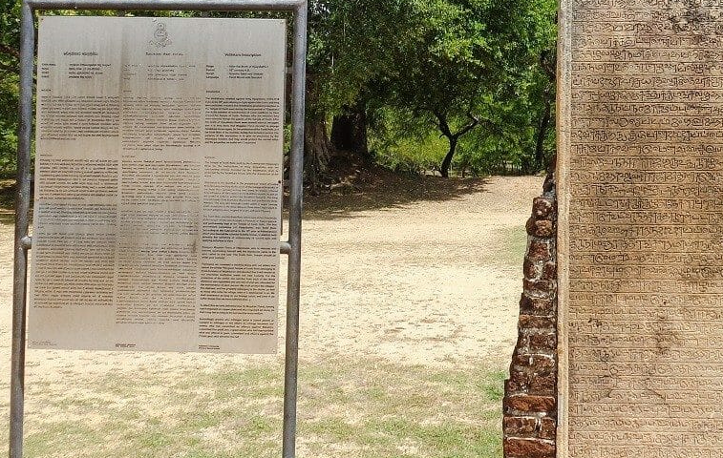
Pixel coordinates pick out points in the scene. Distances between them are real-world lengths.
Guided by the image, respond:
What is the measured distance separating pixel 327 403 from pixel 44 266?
2.75m

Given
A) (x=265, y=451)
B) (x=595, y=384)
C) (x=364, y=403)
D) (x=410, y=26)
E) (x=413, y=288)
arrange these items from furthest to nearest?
(x=410, y=26) → (x=413, y=288) → (x=364, y=403) → (x=265, y=451) → (x=595, y=384)

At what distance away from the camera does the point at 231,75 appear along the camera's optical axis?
3972 mm

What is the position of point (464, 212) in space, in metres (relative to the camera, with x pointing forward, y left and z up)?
(19.07, -2.27, 0.37)

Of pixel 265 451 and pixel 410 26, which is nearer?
pixel 265 451

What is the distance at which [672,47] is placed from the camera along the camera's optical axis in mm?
3642

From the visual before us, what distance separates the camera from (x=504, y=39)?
63.2ft

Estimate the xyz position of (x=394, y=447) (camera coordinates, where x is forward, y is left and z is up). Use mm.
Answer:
(5398, -209, -1306)

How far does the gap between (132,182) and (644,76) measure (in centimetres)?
233

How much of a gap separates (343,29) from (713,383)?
13810 mm

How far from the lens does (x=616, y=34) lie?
3.66 metres

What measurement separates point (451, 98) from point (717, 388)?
19.7 m

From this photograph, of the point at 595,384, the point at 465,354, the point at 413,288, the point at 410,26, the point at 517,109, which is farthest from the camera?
the point at 517,109

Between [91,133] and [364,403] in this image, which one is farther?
[364,403]

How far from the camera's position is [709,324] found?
12.1 ft

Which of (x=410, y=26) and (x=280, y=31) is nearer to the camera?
(x=280, y=31)

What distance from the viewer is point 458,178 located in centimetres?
2395

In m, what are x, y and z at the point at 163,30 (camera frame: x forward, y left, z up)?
(3.99, 0.90, 0.91)

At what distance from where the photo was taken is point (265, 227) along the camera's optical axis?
13.0 ft

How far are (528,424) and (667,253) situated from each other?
3.10 ft

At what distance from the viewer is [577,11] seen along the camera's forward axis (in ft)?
12.1

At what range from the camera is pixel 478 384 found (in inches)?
266

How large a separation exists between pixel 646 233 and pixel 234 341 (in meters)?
1.87
